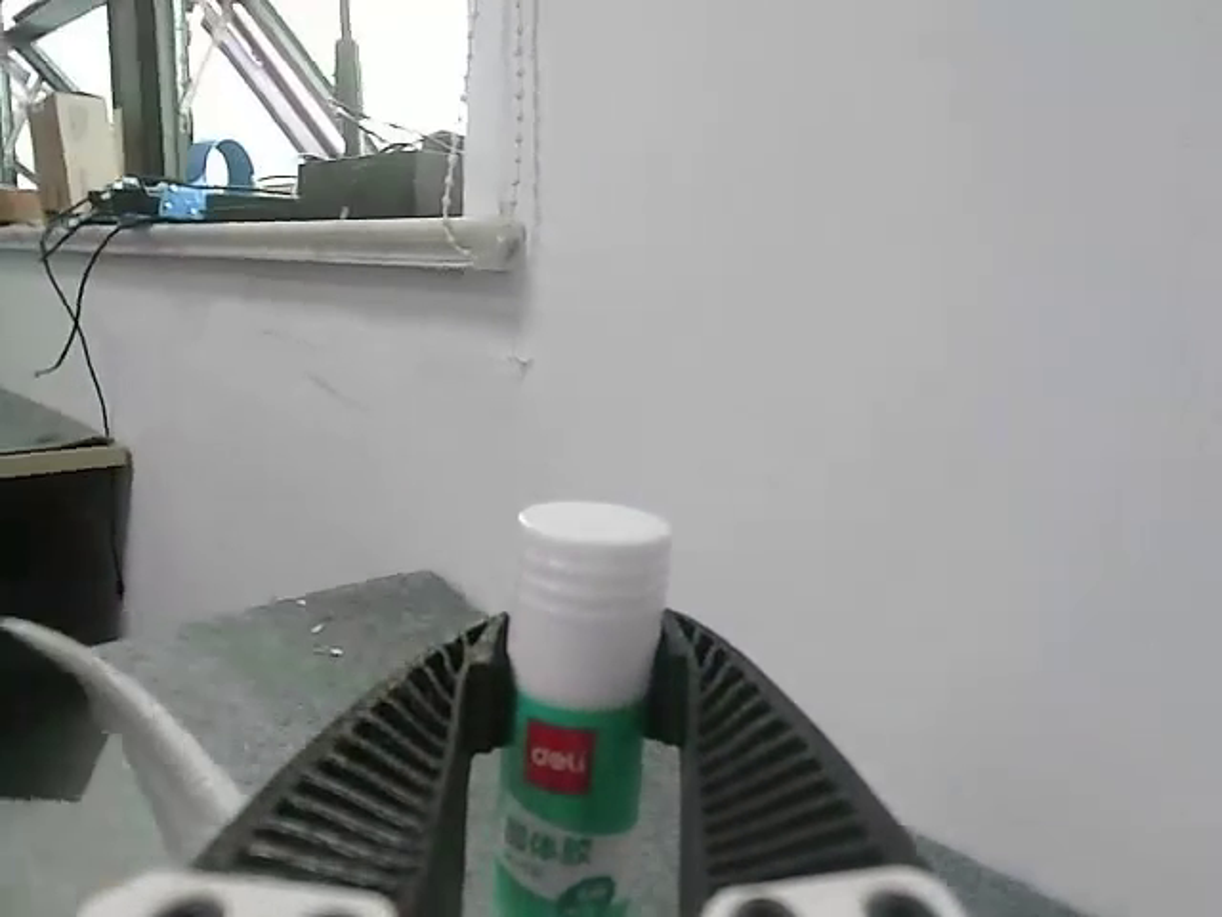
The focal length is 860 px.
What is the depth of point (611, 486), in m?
0.546
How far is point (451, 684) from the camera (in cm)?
11.1
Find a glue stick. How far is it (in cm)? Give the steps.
Location: (587, 606)
Opposite edges: (516, 706), (641, 719)
Size in the image = sqrt((641 - 516)**2 + (719 - 706)**2) = 126 px
Physical size ~ 1.7 cm
Depth = focal length * physical size / size in the image = 860 * 1.7 / 126 = 11.6 cm
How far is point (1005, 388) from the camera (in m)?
0.372
